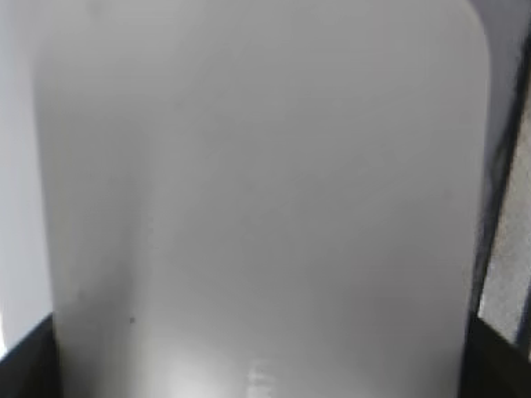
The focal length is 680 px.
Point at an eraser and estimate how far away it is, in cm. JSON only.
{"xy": [263, 178], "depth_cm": 9.5}
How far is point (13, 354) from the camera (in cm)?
9.9
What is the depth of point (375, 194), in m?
0.096
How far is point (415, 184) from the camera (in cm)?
9.5
